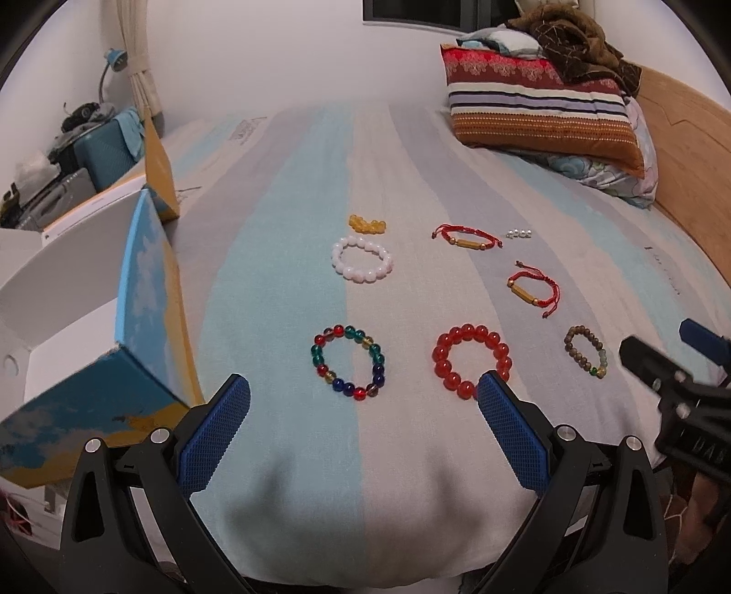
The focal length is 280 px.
Say which is more distant from the camera: the spot at pixel 576,206 or the spot at pixel 428,244. Tell me briefly.
Answer: The spot at pixel 576,206, I'd say.
What's the camera depth reading for the spot at pixel 309,516? Answer in a sentence.
Answer: It's 5.7 inches away.
How far away does the spot at pixel 219,489 sit from the point where this was shot? Tell me briefly.
Answer: Somewhere near 6.0 inches.
How far back from the lens is the spot at pixel 375,248? Tell me briefly.
Answer: Around 12.5 inches.
Of the spot at pixel 591,389 and the spot at pixel 561,191, which sits deeper in the scene? Answer in a sentence.
Answer: That's the spot at pixel 561,191.
distance from the spot at pixel 219,489 to the spot at pixel 428,244? Tell me briefly.
Answer: approx 13.2 inches
